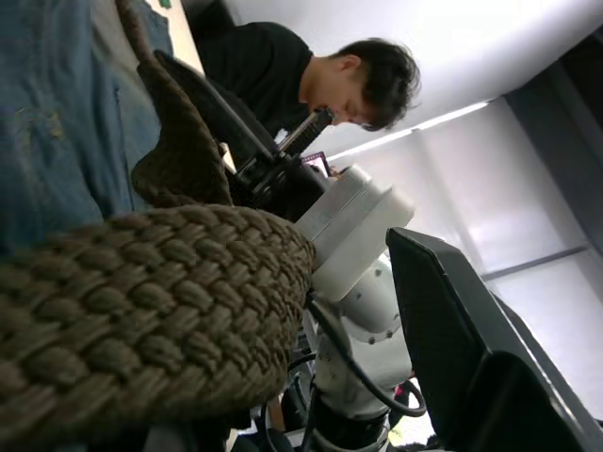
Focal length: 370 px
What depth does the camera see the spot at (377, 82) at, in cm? Its depth is about 90.1 cm.
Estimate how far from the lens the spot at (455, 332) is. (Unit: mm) Maybe 63 mm.
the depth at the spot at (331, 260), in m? 0.135 m, roughly.
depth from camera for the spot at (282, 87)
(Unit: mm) It's 905 mm away.
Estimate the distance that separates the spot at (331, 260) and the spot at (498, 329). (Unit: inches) Somewhere around 3.1 in.
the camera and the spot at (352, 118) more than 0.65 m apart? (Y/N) Y
